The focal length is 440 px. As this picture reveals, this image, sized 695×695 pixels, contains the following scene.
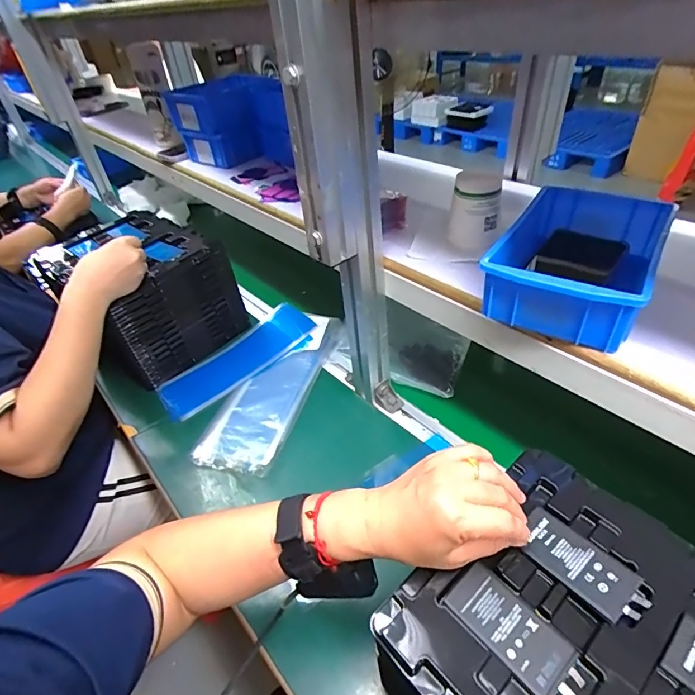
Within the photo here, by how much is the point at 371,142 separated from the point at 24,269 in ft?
3.164

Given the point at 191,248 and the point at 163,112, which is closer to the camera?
the point at 191,248

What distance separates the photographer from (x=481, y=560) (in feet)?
1.124

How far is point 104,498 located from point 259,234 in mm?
521

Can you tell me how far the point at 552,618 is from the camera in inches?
12.47

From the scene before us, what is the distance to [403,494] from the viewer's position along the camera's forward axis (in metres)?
0.338

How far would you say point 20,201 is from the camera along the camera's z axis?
48.87 inches

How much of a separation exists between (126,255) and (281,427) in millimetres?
317

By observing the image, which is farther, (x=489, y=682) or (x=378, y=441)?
(x=378, y=441)

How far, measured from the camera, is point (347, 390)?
68.1cm

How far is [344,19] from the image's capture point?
1.194 feet

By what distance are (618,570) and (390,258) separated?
374mm

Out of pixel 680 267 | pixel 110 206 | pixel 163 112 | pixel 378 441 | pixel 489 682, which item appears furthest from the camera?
pixel 110 206

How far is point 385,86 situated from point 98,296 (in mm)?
1620

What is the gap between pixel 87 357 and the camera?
0.588m

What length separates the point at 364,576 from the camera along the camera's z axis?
1.241 ft

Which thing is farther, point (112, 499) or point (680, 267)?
point (112, 499)

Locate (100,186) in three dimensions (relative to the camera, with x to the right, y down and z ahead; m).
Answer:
(-0.805, -0.523, 1.426)

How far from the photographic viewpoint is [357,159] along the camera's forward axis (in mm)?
439

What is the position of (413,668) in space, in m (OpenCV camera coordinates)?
(0.045, 0.218, 0.297)

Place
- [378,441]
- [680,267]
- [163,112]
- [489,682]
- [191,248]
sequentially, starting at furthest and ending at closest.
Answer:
[163,112] → [191,248] → [378,441] → [680,267] → [489,682]

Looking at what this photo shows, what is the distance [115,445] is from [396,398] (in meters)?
0.512

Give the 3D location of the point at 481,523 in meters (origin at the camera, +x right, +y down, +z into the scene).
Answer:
(0.094, 0.124, 0.307)
